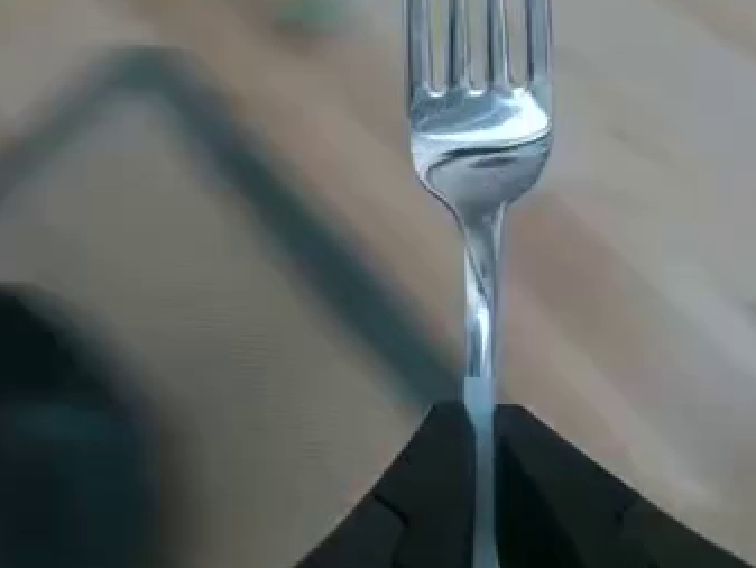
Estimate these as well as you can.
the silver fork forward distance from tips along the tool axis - 2.3 cm.
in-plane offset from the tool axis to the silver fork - 0.0 cm left, 4.3 cm up.
